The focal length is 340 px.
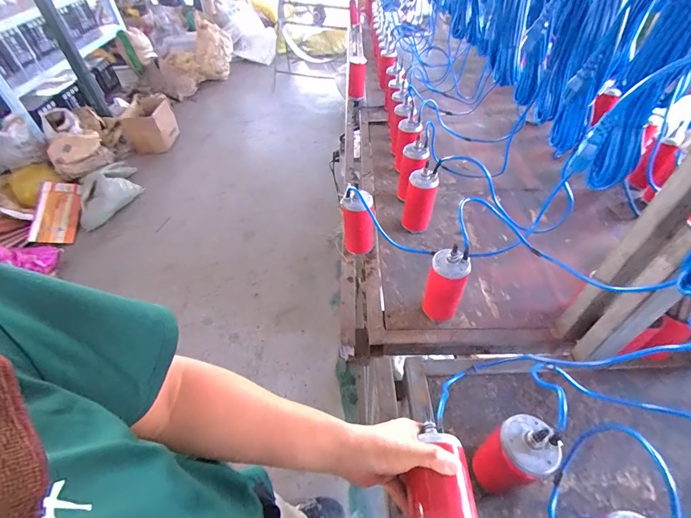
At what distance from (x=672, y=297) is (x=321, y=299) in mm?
1427

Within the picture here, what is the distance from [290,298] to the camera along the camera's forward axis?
6.010ft

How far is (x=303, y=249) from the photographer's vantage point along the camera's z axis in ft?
6.87

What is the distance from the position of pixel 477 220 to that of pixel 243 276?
1330 millimetres

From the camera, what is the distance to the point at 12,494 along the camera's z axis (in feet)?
0.46

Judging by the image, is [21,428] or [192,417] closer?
[21,428]

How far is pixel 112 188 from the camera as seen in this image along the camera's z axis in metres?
2.31

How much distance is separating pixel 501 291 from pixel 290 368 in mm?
1054

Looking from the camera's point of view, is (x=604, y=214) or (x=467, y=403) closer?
(x=467, y=403)

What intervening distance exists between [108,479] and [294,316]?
153.0cm

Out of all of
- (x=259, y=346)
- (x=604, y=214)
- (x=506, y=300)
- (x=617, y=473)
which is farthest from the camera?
(x=259, y=346)

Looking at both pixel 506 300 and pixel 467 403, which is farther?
pixel 506 300

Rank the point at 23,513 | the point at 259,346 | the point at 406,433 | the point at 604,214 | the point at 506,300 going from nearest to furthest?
the point at 23,513 → the point at 406,433 → the point at 506,300 → the point at 604,214 → the point at 259,346

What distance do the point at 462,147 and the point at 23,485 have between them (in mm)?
1322

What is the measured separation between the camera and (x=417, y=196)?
2.990 feet

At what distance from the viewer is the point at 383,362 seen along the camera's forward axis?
0.72 m

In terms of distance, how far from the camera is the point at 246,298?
1794mm

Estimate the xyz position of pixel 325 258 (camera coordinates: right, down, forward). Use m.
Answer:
(-0.120, -0.004, 2.048)

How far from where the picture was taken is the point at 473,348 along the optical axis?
0.77 m

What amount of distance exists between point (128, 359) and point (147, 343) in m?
0.02

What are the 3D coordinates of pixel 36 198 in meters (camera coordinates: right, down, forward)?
(-1.923, -0.375, 2.127)

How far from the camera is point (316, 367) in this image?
5.166ft

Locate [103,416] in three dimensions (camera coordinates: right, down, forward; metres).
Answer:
(-0.169, 0.110, 0.239)
